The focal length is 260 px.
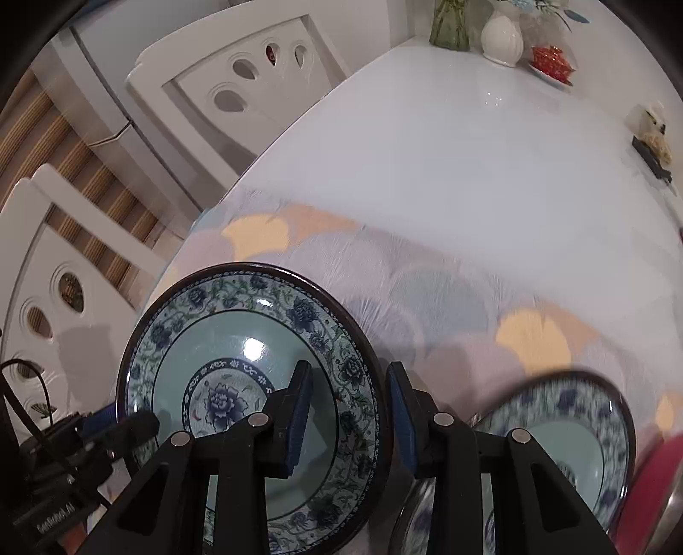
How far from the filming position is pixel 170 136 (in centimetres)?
20.7

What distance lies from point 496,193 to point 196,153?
0.31 metres

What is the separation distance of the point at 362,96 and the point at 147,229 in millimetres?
1341

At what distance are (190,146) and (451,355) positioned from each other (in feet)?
1.08

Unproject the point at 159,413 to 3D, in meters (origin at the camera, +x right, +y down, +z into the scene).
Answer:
(-0.116, 0.069, 0.125)

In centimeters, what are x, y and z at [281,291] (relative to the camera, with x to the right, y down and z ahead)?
(-3.2, -0.6, 13.5)

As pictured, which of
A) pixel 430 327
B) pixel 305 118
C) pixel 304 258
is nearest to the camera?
pixel 430 327

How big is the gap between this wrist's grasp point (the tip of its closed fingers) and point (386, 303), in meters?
0.04

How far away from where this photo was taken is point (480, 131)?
0.20 meters

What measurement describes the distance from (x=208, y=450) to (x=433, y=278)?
0.14 metres

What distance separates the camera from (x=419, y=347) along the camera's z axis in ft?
0.43

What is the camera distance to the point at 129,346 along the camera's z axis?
0.13m

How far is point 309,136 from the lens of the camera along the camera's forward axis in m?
0.22

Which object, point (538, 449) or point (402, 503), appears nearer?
point (538, 449)

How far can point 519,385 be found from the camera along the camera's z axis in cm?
11.3

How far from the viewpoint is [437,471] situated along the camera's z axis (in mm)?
62

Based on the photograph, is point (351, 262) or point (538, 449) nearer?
point (538, 449)

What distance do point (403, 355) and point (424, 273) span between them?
0.158 ft

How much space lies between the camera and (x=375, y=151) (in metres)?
0.20

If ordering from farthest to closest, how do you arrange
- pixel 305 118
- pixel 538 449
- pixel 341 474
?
1. pixel 305 118
2. pixel 341 474
3. pixel 538 449

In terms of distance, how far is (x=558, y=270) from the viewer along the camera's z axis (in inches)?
5.49

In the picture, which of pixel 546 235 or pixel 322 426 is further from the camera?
pixel 546 235

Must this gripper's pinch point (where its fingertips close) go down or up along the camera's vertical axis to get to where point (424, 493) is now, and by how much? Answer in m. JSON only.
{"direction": "down", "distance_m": 0.050}

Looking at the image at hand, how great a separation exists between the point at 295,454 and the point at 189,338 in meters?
0.11

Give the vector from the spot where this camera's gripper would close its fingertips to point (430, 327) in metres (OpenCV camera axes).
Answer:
(0.044, -0.023, 0.004)

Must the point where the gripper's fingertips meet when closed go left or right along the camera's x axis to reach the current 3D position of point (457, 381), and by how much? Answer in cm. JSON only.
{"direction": "right", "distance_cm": 5.7}

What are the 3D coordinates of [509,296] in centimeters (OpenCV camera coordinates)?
(9.7, -0.4, 13.3)
